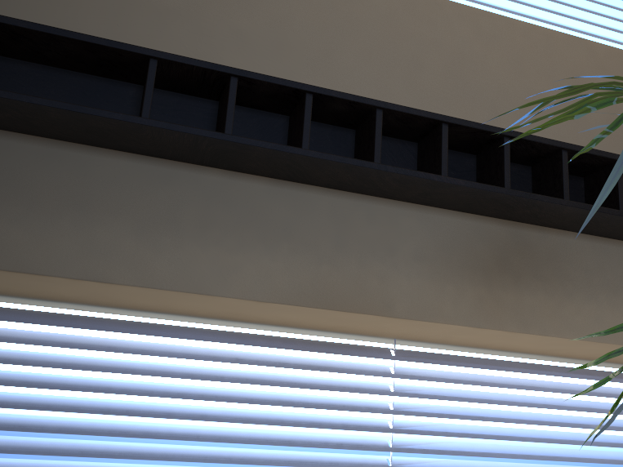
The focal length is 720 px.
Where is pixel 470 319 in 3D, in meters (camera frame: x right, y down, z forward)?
(0.49, 0.26, 2.20)

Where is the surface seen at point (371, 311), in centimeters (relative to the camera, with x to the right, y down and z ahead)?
(18, 23, 211)

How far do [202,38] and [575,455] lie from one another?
76.3 inches

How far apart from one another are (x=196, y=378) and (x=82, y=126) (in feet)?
2.75

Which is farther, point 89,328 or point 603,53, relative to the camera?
point 603,53

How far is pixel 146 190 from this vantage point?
200 centimetres

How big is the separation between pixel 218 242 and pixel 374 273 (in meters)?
0.47

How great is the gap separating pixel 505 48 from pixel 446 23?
0.79 ft

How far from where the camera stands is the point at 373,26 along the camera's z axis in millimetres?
2373

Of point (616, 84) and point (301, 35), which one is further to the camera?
point (301, 35)

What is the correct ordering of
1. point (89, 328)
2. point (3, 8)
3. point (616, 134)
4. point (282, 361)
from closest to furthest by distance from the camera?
point (3, 8) < point (89, 328) < point (282, 361) < point (616, 134)

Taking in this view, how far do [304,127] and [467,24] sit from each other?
0.89m

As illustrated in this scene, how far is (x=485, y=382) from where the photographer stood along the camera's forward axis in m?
2.55

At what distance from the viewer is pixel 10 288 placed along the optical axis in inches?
80.9

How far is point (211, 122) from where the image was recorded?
81.7 inches

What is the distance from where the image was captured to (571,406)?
8.63 ft

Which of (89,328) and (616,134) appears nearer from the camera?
(89,328)

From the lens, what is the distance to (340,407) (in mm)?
2363

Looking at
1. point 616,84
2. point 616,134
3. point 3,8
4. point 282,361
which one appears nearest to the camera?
point 616,84

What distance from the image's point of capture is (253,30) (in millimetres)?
2230

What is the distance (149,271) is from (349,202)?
2.03 ft

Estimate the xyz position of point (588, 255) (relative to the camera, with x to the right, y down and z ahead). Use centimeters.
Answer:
(94, 7, 240)

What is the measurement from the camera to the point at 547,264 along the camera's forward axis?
7.69 feet
